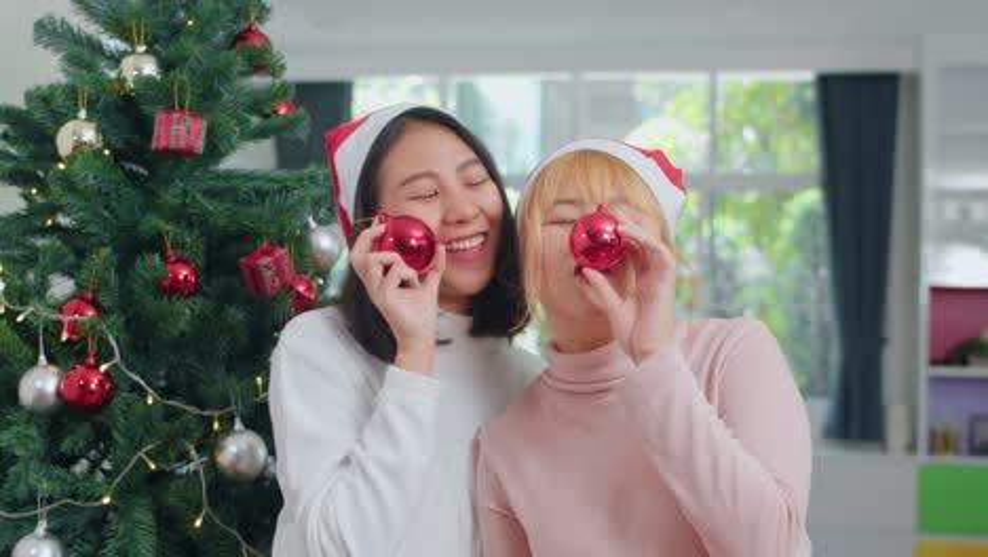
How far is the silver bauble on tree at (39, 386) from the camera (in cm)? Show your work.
Edges: (40, 354), (40, 412)
Physical size ≈ 8.7 cm
Apparent size = 412 - 354 = 58 px
Focal length ≈ 1160 px
Depth = focal length · physical size / apparent size = 1160 · 8.7 / 58 = 174.0 cm
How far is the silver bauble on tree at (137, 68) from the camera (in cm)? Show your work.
Edges: (120, 73), (156, 59)
Physical size ≈ 6.3 cm
Apparent size = √((156 - 120)² + (73 - 59)²) = 39 px
Depth = focal length · physical size / apparent size = 1160 · 6.3 / 39 = 187.4 cm
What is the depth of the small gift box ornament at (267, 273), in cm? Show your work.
Edges: (245, 283), (290, 256)
Physical size ≈ 8.4 cm
Apparent size = √((290 - 245)² + (283 - 256)²) = 52 px
Depth = focal length · physical size / apparent size = 1160 · 8.4 / 52 = 187.4 cm
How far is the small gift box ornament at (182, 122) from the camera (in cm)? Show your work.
Edges: (175, 78), (175, 153)
Physical size ≈ 11.6 cm
Apparent size = 153 - 78 = 75 px
Depth = focal length · physical size / apparent size = 1160 · 11.6 / 75 = 179.4 cm
